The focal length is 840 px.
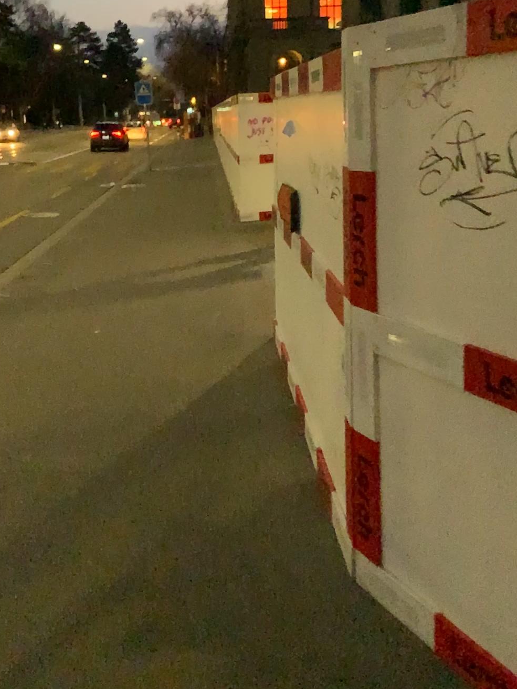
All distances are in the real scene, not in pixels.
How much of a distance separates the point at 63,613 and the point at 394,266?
1808 mm

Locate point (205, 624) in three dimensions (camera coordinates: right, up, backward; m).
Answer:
(-0.20, -1.03, -3.17)

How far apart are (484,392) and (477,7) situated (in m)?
1.12

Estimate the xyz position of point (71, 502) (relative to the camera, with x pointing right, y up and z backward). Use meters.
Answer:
(-0.91, -0.76, -4.13)

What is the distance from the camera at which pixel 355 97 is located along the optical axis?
2905 mm

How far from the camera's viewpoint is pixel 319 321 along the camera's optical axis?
13.4 ft

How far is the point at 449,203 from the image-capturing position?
8.36 ft

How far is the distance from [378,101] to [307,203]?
1.21 m

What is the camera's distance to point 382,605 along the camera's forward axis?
10.7 feet

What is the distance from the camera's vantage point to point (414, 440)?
2.94 m

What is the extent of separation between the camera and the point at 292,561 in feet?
11.7

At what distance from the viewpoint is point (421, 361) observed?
2813 mm

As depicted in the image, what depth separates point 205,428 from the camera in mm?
5044

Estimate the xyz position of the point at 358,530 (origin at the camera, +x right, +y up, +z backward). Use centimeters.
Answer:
(39, -71, -329)

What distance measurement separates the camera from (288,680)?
2866mm
